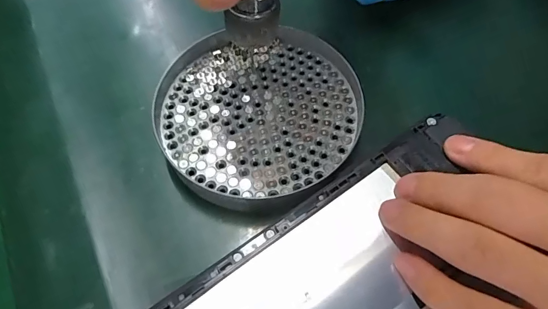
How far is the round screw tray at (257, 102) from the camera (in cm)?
22.7
